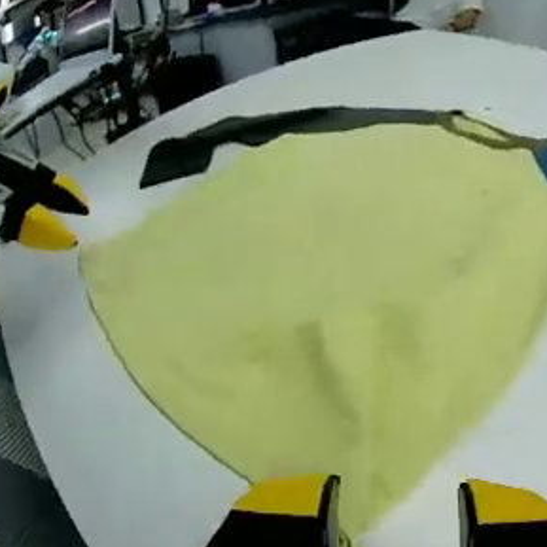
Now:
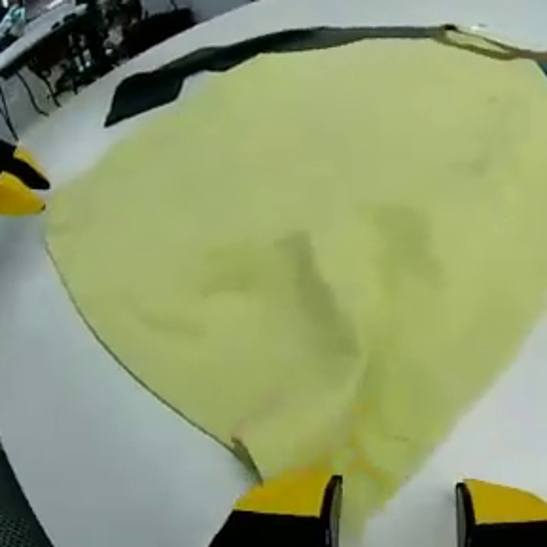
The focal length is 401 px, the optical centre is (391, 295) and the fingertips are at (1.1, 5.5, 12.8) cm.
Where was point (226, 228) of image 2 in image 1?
[253, 308]
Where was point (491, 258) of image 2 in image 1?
[466, 348]
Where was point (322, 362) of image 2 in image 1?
[331, 430]
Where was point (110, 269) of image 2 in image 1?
[153, 333]
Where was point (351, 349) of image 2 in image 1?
[353, 421]
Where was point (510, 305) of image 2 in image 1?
[477, 391]
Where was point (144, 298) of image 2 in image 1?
[185, 363]
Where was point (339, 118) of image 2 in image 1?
[352, 210]
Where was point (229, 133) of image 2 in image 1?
[256, 215]
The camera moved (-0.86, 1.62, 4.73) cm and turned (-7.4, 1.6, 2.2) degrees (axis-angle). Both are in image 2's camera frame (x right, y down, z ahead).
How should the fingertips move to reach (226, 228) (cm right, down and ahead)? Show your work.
Same point in image 1: (253, 308)
Lens distortion: too large to triangulate
Estimated depth ≈ 19.6 cm
Right of the camera ≈ -8.7 cm
Down from the camera ≈ -3.6 cm
From the fingertips = (right, down, depth) − fingertips = (-8.7, -3.6, 19.6) − (1.1, 5.5, 12.8) = (-9.8, -9.1, 6.8) cm
Between the fingers? no
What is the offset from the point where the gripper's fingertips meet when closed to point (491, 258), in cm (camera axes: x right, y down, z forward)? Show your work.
Same point in image 1: (466, 348)
Lens distortion: small
Without the rotation = (466, 348) rotated by (7.4, -1.6, -2.2) degrees = (455, 293)
Disparity in x = 455 − 491 = -36 px
Pixels from centre = 455 − 391 = 64 px
Depth = (focal length × move right − pixels from centre × move ahead) ÷ disparity = (401 × (-0.86) − 64 × 4.73) ÷ (-36) = (-344.86 − 302.72) ÷ (-36) = -647.58 ÷ (-36) = 18.0 cm
Right of the camera = (x − centre x) × depth ÷ focal length = (491 − 391) × 18.0 ÷ 401 = 4.5 cm
Down from the camera = (y − centre y) × depth ÷ focal length = (258 − 295) × 18.0 ÷ 401 = -1.7 cm
From the fingertips = (right, down, depth) − fingertips = (4.5, -1.7, 18.0) − (1.1, 5.5, 12.8) = (3.4, -7.2, 5.2) cm
Between the fingers? no
